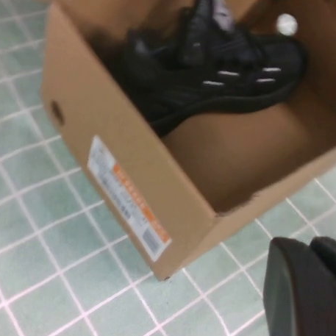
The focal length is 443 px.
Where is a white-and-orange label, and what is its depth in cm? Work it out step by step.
Location: (126, 198)
Endpoints: (90, 147), (162, 251)
Apparent span = √((162 − 90)² + (251 − 147)²) = 126 px
Actual span ≈ 10.4 cm
Depth = focal length × actual span ÷ apparent span = 443 × 10.4 ÷ 126 = 36.6 cm
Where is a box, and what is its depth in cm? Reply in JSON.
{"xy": [123, 162], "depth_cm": 33.0}
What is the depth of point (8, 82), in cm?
44.1
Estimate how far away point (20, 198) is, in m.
0.385
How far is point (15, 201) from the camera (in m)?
0.383
